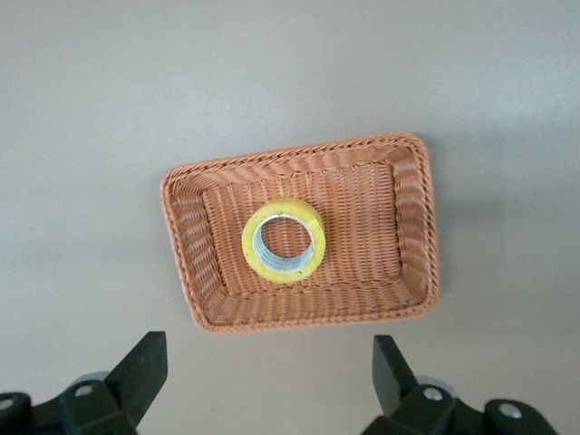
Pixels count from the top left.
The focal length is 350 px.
Find the depth of the tape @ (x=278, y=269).
a. 0.302 metres b. 0.490 metres
b
Looking down the gripper's axis, how far ahead of the tips is the brown basket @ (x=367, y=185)?
a. 0.987 metres b. 0.335 metres c. 0.575 metres d. 0.195 metres
b
Horizontal alignment with the brown basket requires moving which way, left or right?
a. left b. right
b
Is the robot's tool lined up with the tape, allowing 0.02 metres of error?
a. No b. Yes
a
